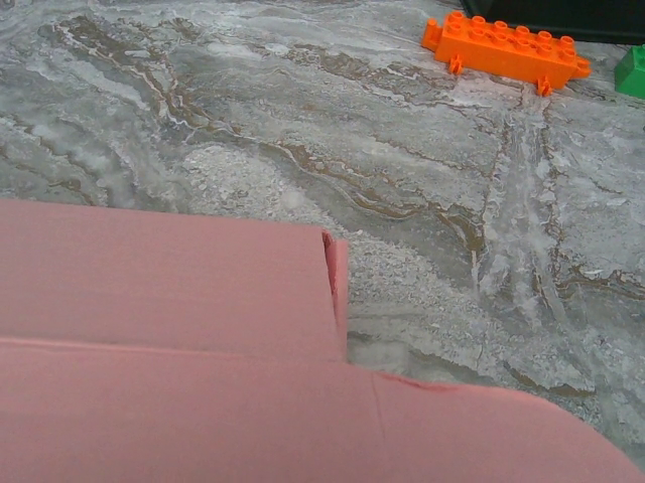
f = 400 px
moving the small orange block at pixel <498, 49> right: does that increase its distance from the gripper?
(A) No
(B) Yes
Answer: (B)
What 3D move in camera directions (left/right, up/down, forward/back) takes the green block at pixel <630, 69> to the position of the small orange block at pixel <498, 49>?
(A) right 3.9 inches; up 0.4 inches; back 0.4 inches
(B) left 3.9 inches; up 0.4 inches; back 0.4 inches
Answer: (B)
